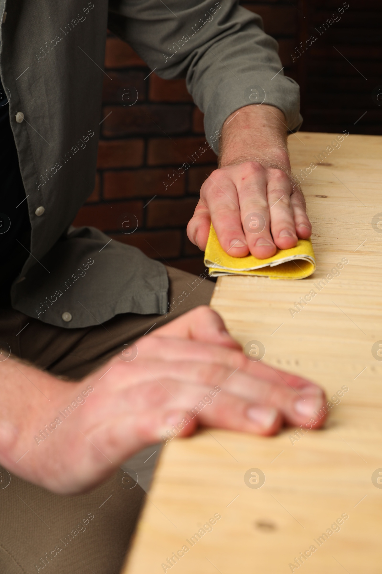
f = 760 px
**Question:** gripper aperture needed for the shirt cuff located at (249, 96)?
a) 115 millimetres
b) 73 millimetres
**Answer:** a) 115 millimetres

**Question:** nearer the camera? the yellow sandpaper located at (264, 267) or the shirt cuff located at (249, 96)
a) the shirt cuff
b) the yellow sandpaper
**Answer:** b) the yellow sandpaper

